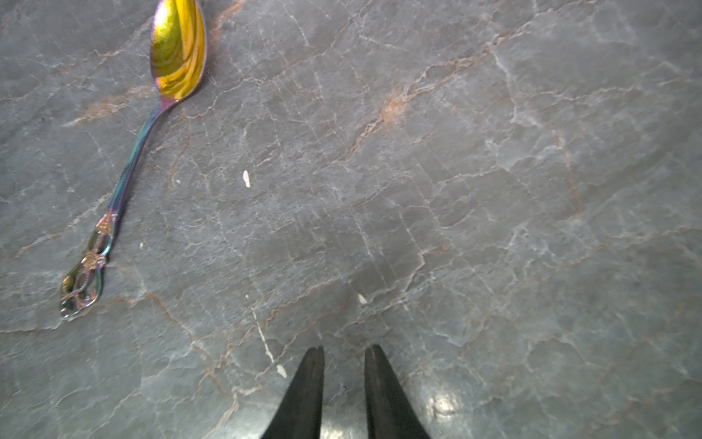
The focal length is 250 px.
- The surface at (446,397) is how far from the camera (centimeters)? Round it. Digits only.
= 11
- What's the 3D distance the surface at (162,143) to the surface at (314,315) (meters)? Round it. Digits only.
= 0.12
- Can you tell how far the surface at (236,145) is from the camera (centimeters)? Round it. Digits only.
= 13
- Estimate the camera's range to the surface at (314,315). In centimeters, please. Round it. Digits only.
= 12
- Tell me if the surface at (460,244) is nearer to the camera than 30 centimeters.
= yes
